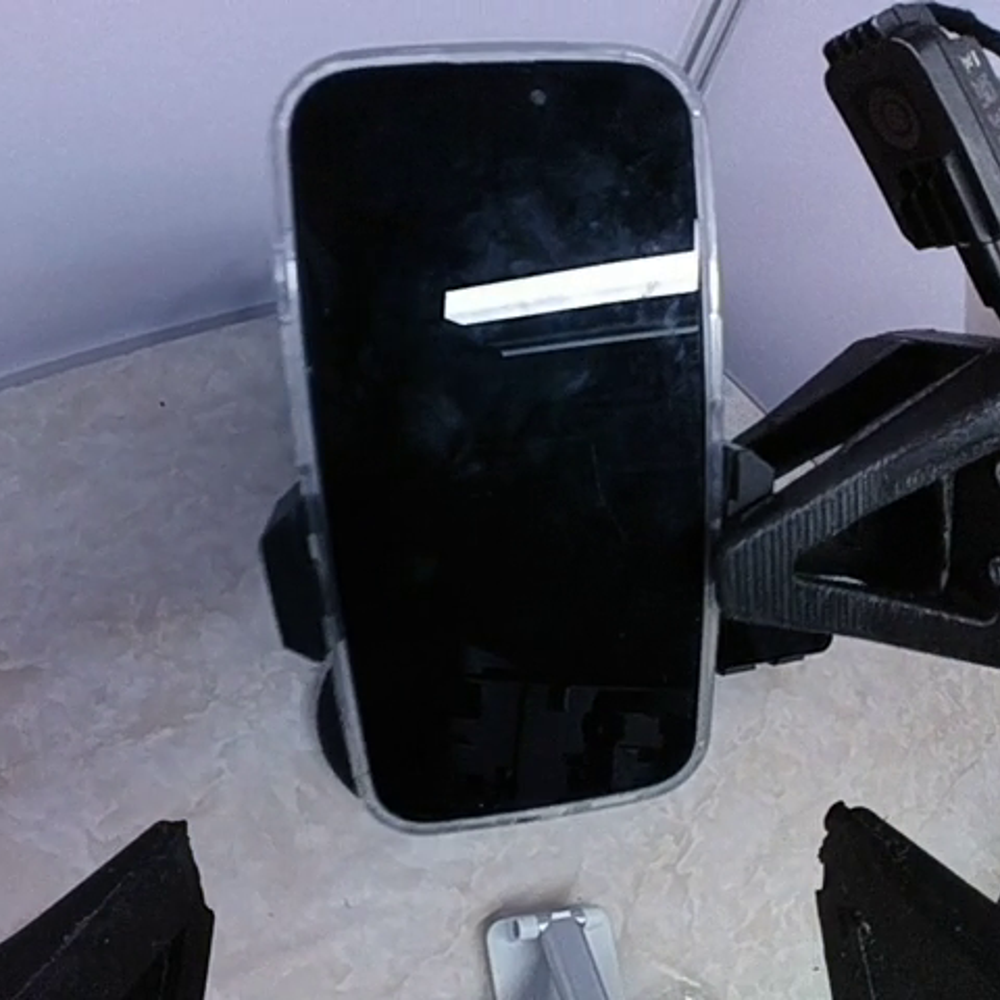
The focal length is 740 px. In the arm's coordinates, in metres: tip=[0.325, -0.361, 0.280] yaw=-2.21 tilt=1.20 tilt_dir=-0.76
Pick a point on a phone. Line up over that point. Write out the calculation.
Phone: at (496, 271)
Where the gripper would land: (334, 982)
Offset right in the picture ≈ -0.014 m (measured in the arm's xy plane; from this camera angle, the point appears right of the landing spot)
Offset up in the picture ≈ 0.078 m
Picture right, in the arm's axes = (cos(yaw), sin(yaw)) = (cos(-2.21), sin(-2.21)) = (-0.597, -0.803)
Picture up, in the arm's axes = (-sin(yaw), cos(yaw)) = (0.803, -0.597)
Move = offset right * picture right + offset up * picture up = -0.014 * (-0.597, -0.803) + 0.078 * (0.803, -0.597) = (0.071, -0.035) m
New position = tip + move = (0.325, -0.361) + (0.071, -0.035) = (0.396, -0.396) m
Distance to move = sqrt(0.071^2 + (-0.035)^2) = 0.079 m
Lined up before the move (within 0.02 m)? 0.079 >= 0.02, so no
